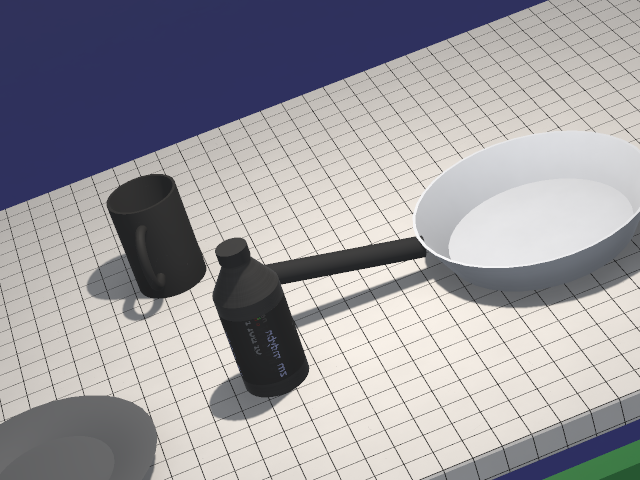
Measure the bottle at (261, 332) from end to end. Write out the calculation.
True size ≈ 15.8 cm
Opposite edges: (227, 239), (283, 393)
Apparent size = √((283 − 227)² + (393 − 239)²) = 164 px
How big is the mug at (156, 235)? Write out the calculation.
True size ≈ 13.0 cm
Opposite edges: (135, 178), (178, 294)
Apparent size = √((178 − 135)² + (294 − 178)²) = 124 px
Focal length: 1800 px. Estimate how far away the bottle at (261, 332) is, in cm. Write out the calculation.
Distance = focal length × true size / apparent size = 1800 × 15.8 / 164 = 173.4 cm
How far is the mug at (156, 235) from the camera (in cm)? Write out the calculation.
Distance = focal length × true size / apparent size = 1800 × 13.0 / 124 = 188.7 cm
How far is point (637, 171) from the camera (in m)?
1.77
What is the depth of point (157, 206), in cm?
182.3
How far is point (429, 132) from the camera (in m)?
2.02
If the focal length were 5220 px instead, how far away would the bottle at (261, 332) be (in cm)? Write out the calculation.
Distance = focal length × true size / apparent size = 5220 × 15.8 / 164 = 502.9 cm
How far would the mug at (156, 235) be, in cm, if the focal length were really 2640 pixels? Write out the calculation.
Distance = focal length × true size / apparent size = 2640 × 13.0 / 124 = 276.8 cm
